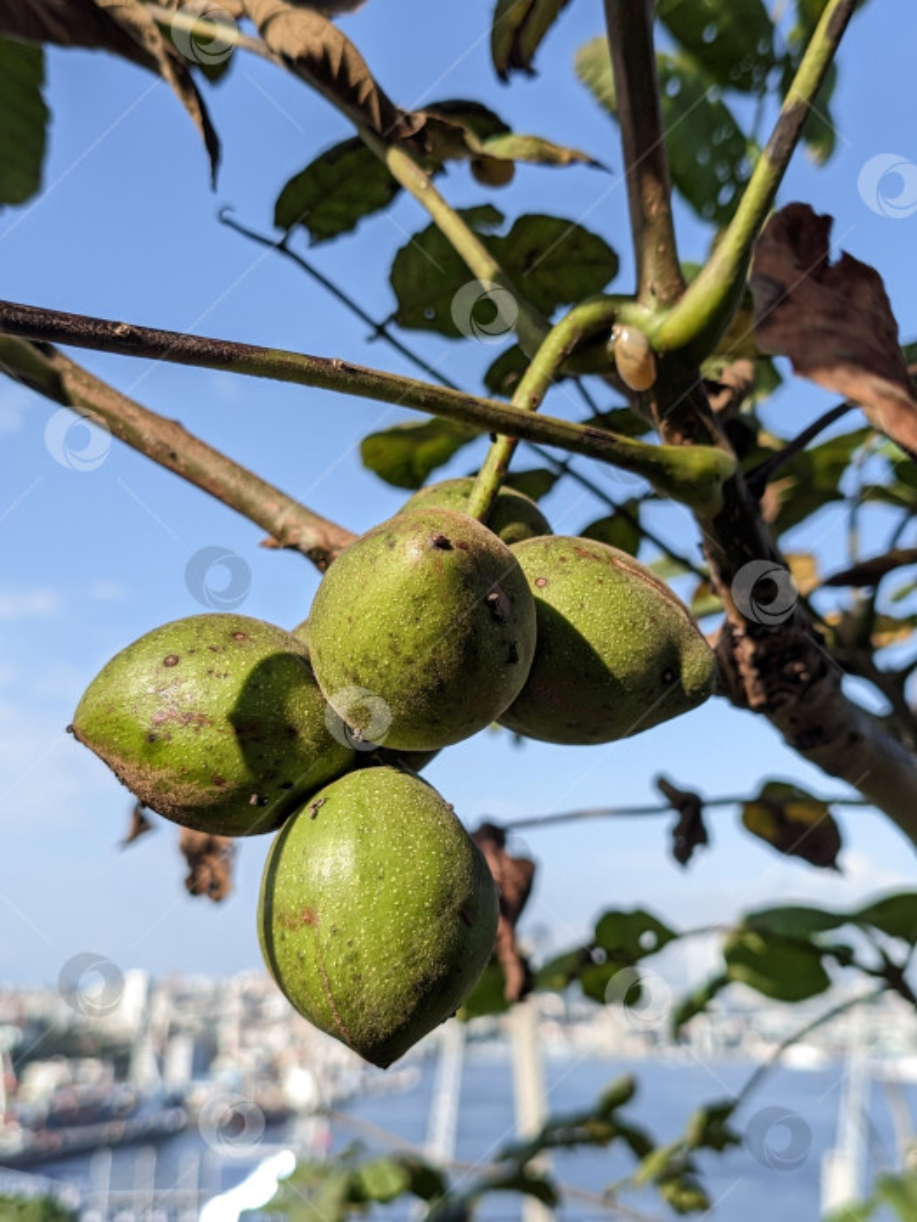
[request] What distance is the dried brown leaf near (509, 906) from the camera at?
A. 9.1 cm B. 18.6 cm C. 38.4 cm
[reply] C. 38.4 cm
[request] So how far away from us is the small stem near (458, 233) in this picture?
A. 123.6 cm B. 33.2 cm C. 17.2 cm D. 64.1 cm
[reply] B. 33.2 cm
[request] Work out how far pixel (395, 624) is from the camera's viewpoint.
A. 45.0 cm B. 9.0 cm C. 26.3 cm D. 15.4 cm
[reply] C. 26.3 cm
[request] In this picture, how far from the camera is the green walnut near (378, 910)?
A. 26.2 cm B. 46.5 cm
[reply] A. 26.2 cm
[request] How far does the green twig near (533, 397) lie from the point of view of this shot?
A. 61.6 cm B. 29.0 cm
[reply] B. 29.0 cm
